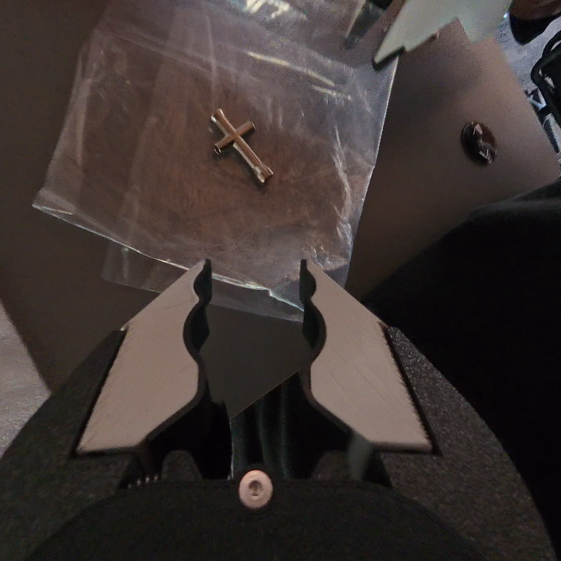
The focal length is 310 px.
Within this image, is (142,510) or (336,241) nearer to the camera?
(142,510)

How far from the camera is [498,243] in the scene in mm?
188

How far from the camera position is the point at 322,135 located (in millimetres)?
197

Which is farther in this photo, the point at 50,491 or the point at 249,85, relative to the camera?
the point at 249,85

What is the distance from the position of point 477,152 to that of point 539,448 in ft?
0.689

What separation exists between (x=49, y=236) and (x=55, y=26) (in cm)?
10.9

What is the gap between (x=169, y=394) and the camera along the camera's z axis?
0.227ft

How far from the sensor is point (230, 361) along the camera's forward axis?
157 mm

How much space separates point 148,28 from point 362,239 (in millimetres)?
170

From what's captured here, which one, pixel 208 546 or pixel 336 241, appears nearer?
pixel 208 546

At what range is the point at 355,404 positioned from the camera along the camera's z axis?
0.071 meters

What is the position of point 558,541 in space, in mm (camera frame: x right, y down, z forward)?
(97, 92, 111)

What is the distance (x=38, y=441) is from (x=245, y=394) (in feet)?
0.353

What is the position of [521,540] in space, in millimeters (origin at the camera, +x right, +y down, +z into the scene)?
(38, 42, 50)

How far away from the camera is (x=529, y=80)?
2109 mm

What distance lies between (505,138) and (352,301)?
0.248 metres

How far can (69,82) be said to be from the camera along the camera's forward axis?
0.491ft

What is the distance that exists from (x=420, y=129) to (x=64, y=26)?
223 mm

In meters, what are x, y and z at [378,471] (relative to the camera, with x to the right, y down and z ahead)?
(0.020, 0.040, 0.063)

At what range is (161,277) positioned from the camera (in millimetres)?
151

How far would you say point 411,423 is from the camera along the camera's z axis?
0.067 metres
